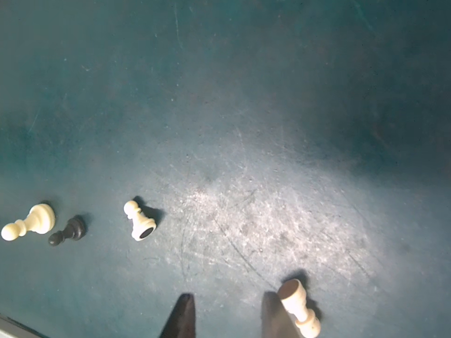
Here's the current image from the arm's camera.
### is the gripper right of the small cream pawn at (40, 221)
yep

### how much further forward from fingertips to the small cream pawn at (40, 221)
12.4 centimetres

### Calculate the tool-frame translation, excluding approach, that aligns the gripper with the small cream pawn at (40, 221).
left: 13.7 centimetres, down: 7.3 centimetres

